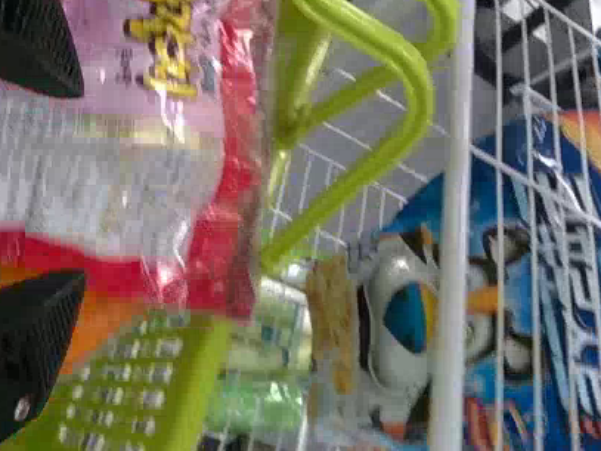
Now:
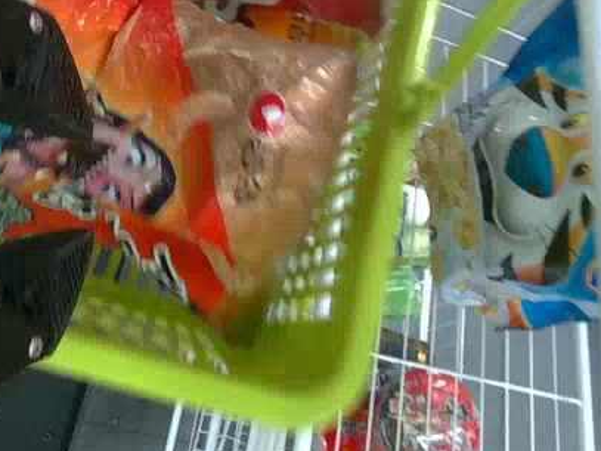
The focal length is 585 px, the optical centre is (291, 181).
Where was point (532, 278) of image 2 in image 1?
[396, 435]
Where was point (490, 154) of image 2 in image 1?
[372, 301]
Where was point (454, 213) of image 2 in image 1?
[333, 353]
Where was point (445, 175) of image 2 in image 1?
[329, 311]
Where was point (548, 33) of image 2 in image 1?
[435, 189]
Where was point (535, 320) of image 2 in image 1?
out of view
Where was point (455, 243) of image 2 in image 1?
[331, 384]
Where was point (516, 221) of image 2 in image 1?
[388, 373]
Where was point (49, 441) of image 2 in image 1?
out of view
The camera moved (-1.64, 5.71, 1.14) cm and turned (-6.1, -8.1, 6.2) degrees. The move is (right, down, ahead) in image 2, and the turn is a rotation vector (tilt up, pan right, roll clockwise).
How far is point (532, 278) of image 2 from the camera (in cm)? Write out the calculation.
Same point in image 1: (396, 435)
Lens distortion: small
Corrected for the turn = (396, 435) rotated by (6.1, 8.1, -6.2) degrees = (502, 355)
Parallax in y = 355 − 278 = 77 px
Pixels from centre = 355 − 181 = 174 px
Depth = (focal length × move down − pixels from centre × move ahead) / parallax = (585 × 5.71 − 174 × 1.14) / 77 = (3340.35 − 198.36) / 77 = 3141.99 / 77 = 40.8 cm
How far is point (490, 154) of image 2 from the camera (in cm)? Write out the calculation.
Same point in image 1: (372, 301)
Lens distortion: small
Corrected for the turn = (372, 301) rotated by (6.1, 8.1, -6.2) degrees = (466, 226)
Parallax in y = 226 − 154 = 72 px
Pixels from centre = 226 − 181 = 45 px
Depth = (focal length × move down − pixels from centre × move ahead) / parallax = (585 × 5.71 − 45 × 1.14) / 72 = (3340.35 − 51.3) / 72 = 3289.05 / 72 = 45.7 cm
